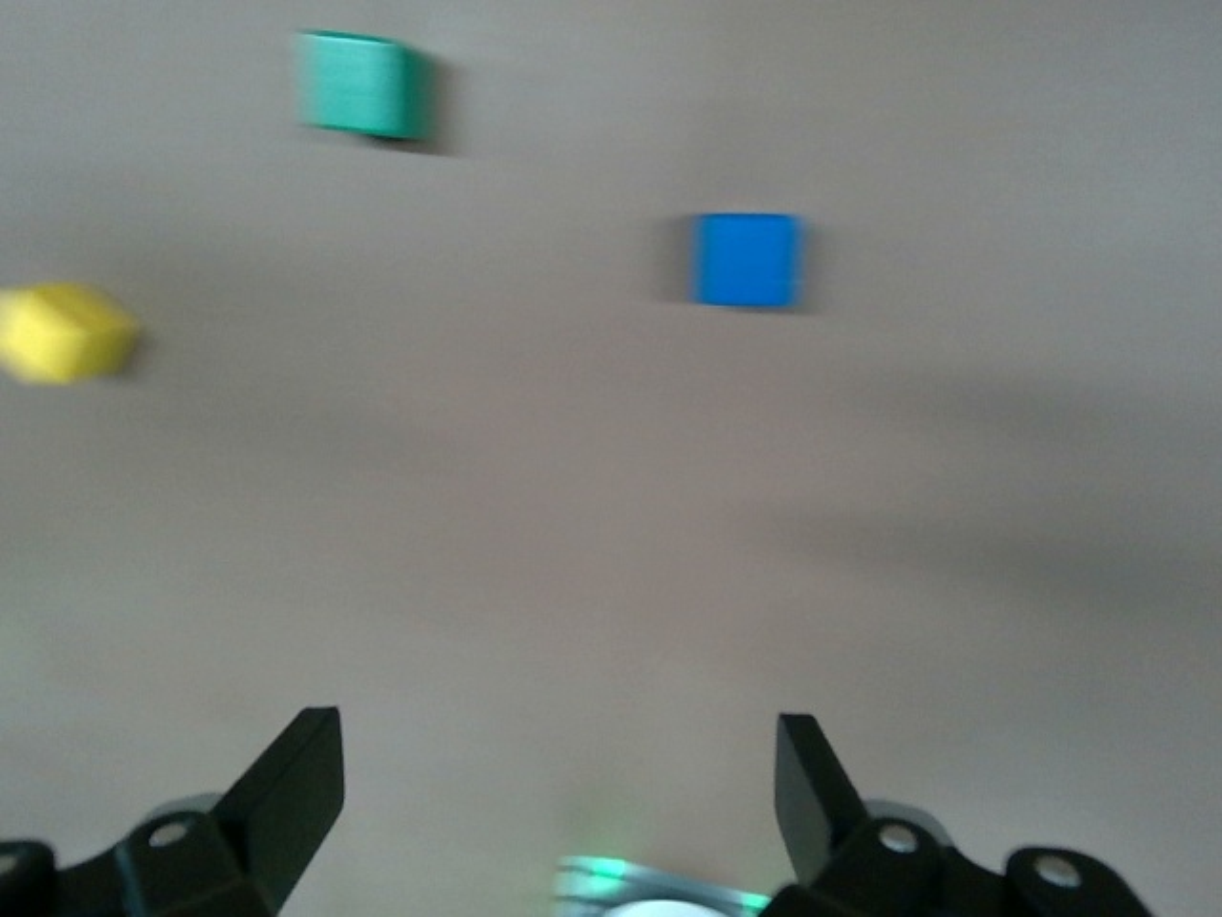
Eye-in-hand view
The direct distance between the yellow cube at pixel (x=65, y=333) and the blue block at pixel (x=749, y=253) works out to 451 millimeters.
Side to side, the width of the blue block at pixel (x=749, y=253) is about 57 millimeters.
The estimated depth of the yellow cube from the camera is 491 millimeters.
